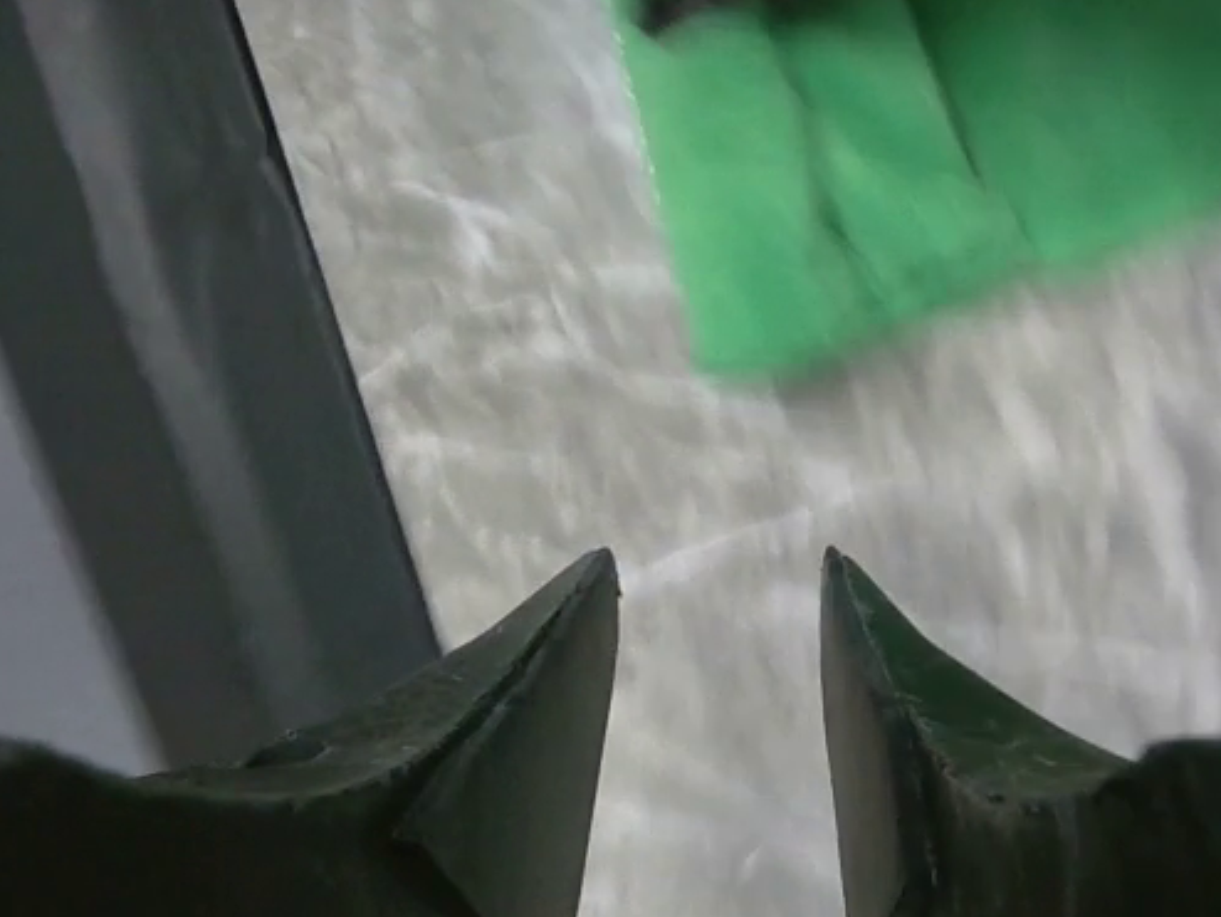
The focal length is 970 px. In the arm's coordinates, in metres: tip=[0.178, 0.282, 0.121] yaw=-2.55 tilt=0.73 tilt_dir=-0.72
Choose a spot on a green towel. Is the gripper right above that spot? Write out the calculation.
Green towel: pixel (1056, 85)
Where the gripper would land: (826, 458)
Offset right in the picture: about 0.053 m
Offset up in the picture: about 0.090 m
Picture right, in the arm's axes = (cos(yaw), sin(yaw)) = (cos(-2.55), sin(-2.55)) = (-0.830, -0.558)
Picture up, in the arm's axes = (-sin(yaw), cos(yaw)) = (0.558, -0.830)
Move = offset right * picture right + offset up * picture up = 0.053 * (-0.830, -0.558) + 0.090 * (0.558, -0.830) = (0.006, -0.104) m
Target = tip + move = (0.178, 0.282) + (0.006, -0.104) = (0.184, 0.178) m
Length of the move = sqrt(0.006^2 + (-0.104)^2) = 0.104 m
Lined up (within 0.02 m)? 0.104 >= 0.02, so no
